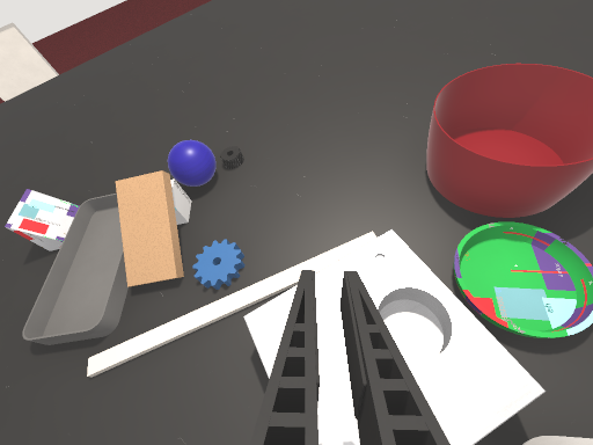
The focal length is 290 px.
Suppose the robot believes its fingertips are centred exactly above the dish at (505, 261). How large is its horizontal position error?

approximately 14.9 centimetres

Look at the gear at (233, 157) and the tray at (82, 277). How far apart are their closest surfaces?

approximately 10.8 centimetres

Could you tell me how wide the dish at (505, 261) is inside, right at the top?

approximately 8.7 centimetres

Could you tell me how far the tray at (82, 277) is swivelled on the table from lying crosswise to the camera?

approximately 85 degrees

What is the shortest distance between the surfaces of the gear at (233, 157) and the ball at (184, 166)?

approximately 0.8 centimetres

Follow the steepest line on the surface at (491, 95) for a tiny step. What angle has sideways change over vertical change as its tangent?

approximately 4 degrees

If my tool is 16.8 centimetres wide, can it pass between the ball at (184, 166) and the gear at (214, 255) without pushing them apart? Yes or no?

no

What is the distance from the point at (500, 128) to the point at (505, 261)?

approximately 17.2 centimetres

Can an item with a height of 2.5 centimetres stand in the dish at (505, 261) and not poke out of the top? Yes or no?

no

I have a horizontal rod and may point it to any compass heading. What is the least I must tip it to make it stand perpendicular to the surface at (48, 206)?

approximately 34 degrees

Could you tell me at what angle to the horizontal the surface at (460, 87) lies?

approximately 89 degrees

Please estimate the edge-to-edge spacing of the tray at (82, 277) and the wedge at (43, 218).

approximately 0.5 centimetres

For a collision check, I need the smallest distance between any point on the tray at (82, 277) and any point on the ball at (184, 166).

approximately 4.6 centimetres

